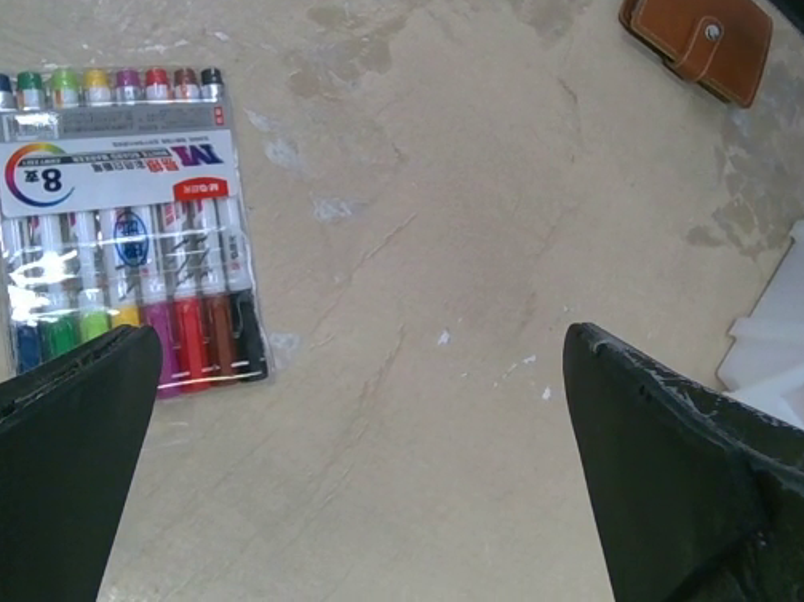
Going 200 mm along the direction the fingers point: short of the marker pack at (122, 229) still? nope
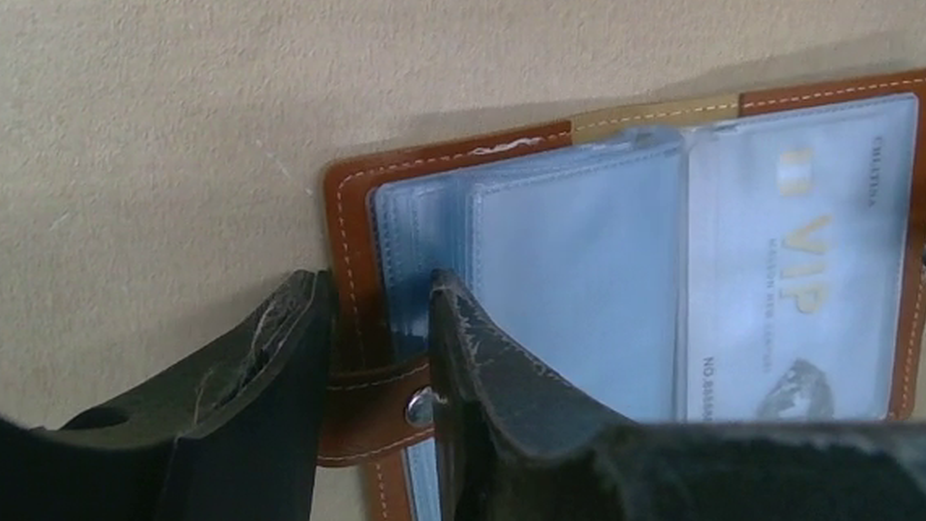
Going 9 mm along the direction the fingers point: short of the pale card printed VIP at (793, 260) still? yep
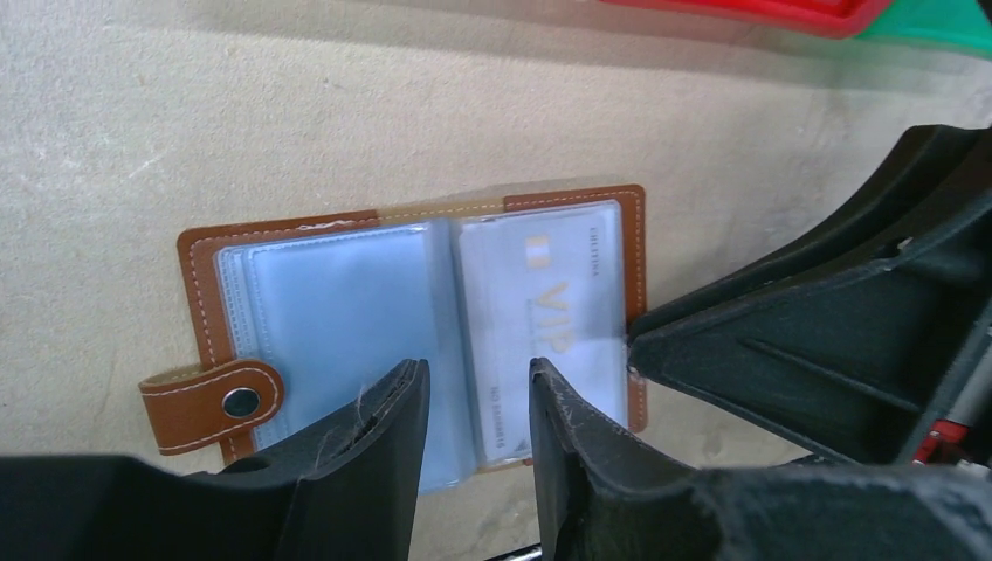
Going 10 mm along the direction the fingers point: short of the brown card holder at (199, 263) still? yep
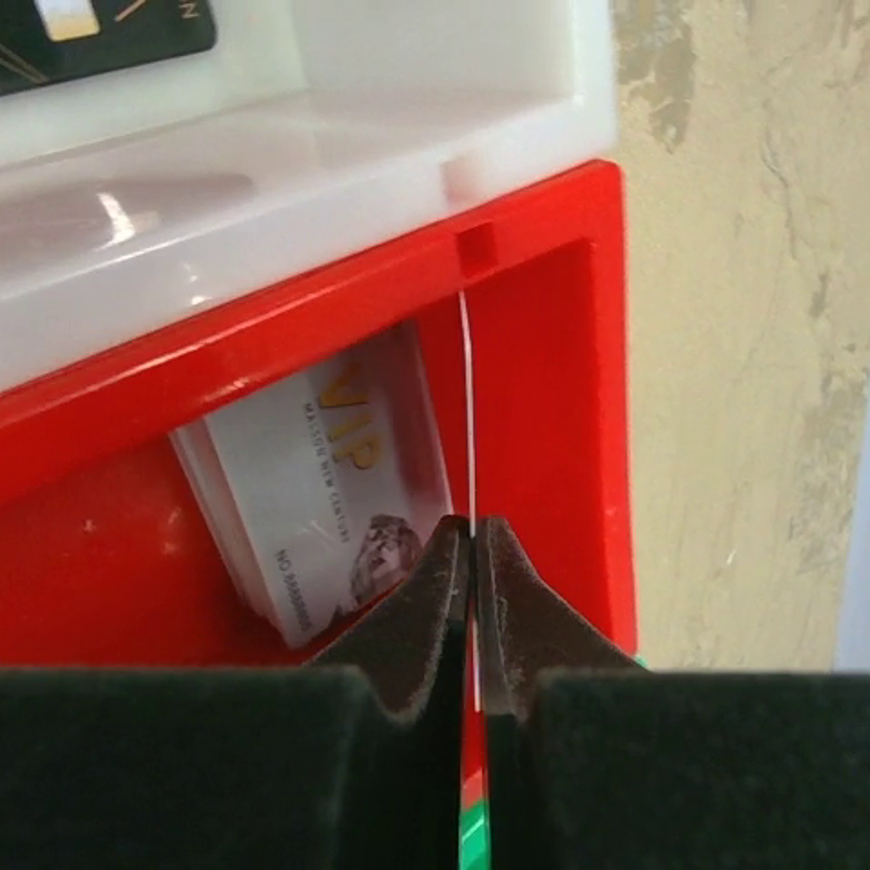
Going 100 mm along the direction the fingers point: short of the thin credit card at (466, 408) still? nope
